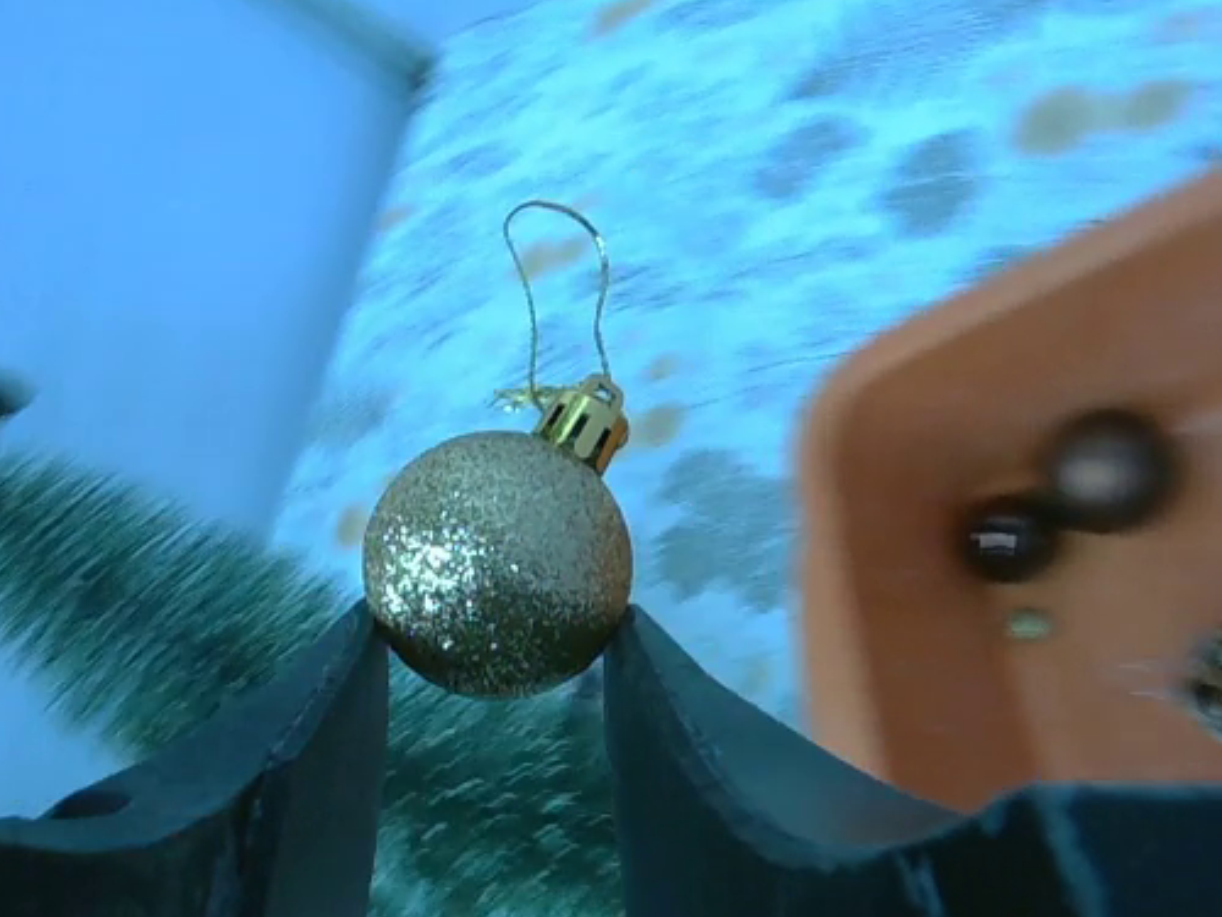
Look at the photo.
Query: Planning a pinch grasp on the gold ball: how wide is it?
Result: 36 millimetres
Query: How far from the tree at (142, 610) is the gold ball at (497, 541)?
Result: 228 millimetres
